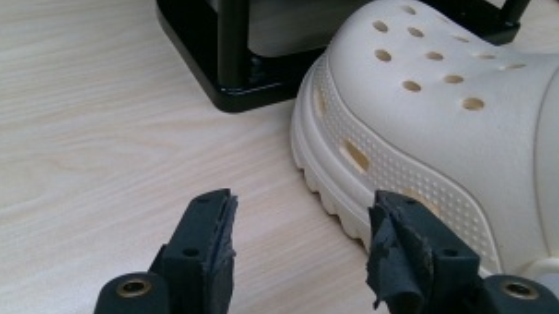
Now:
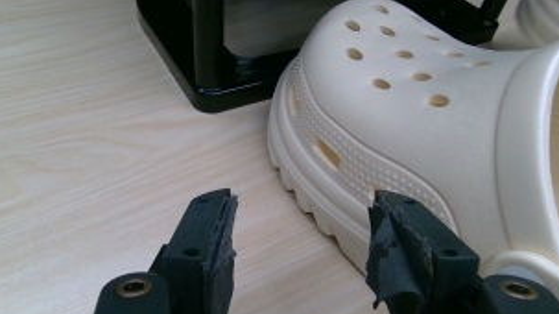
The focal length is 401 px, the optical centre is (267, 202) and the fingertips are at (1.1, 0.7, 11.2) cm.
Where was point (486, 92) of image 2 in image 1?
[524, 95]
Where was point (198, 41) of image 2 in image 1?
[222, 41]
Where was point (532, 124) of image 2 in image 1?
out of view
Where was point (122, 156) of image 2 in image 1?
[145, 155]
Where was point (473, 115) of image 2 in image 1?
[510, 119]
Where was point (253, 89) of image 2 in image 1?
[276, 89]
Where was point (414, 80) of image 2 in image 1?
[445, 82]
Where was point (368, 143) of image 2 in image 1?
[398, 145]
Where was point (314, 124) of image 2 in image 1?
[342, 126]
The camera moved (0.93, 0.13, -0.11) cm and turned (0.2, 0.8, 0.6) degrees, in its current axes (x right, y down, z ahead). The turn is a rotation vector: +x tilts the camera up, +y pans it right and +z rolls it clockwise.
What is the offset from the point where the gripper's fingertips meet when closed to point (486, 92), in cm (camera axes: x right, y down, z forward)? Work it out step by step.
Same point in image 1: (524, 95)
Lens distortion: small
With the camera's turn undone = (524, 95) rotated by (-0.2, -0.8, -0.6) degrees = (515, 95)
Parallax in x = 515 - 486 = 29 px
Pixels from centre = 515 - 267 = 248 px
Depth = (focal length · move right - pixels from centre · move ahead) / parallax = (401 · 0.93 - 248 · (-0.11)) / 29 = (372.93 - (-27.28)) / 29 = 400.21 / 29 = 13.8 cm
Right of the camera = (x - centre x) · depth / focal length = (486 - 267) · 13.8 / 401 = 7.5 cm
Down from the camera = (y - centre y) · depth / focal length = (92 - 202) · 13.8 / 401 = -3.8 cm
Offset = (right, down, depth) - fingertips = (7.5, -3.8, 13.8) - (1.1, 0.7, 11.2) = (6.4, -4.5, 2.6) cm
Would the fingertips close on that exact spot? no
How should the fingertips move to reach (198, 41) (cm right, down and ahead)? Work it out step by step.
Same point in image 1: (222, 41)
Lens distortion: small
With the camera's turn undone = (222, 41) rotated by (-0.2, -0.8, -0.6) degrees = (215, 43)
Parallax in x = 215 - 198 = 17 px
Pixels from centre = 215 - 267 = -52 px
Depth = (focal length · move right - pixels from centre · move ahead) / parallax = (401 · 0.93 - (-52) · (-0.11)) / 17 = (372.93 - 5.72) / 17 = 367.21 / 17 = 21.6 cm
Right of the camera = (x - centre x) · depth / focal length = (198 - 267) · 21.6 / 401 = -3.7 cm
Down from the camera = (y - centre y) · depth / focal length = (41 - 202) · 21.6 / 401 = -8.7 cm
Offset = (right, down, depth) - fingertips = (-3.7, -8.7, 21.6) - (1.1, 0.7, 11.2) = (-4.8, -9.4, 10.4) cm
Would the fingertips close on that exact spot? no
